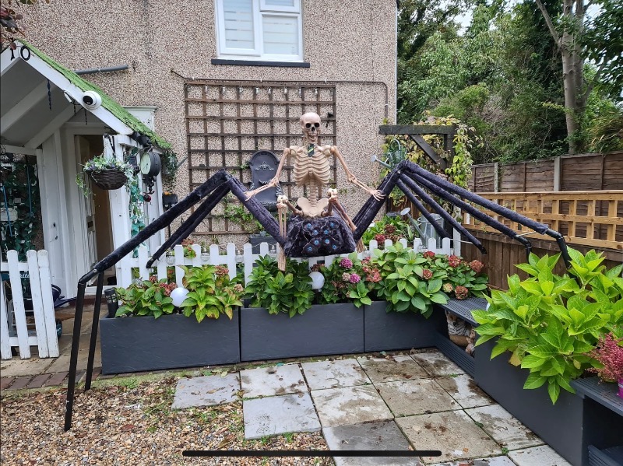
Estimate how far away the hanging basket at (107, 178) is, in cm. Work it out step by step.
Edge pixels: (92, 181), (127, 177)
True size: about 34.3 cm
Apparent size = sqrt((127 - 92)^2 + (181 - 177)^2) = 35 px
Focal length: about 390 px
Depth = focal length * true size / apparent size = 390 * 34.3 / 35 = 382.2 cm
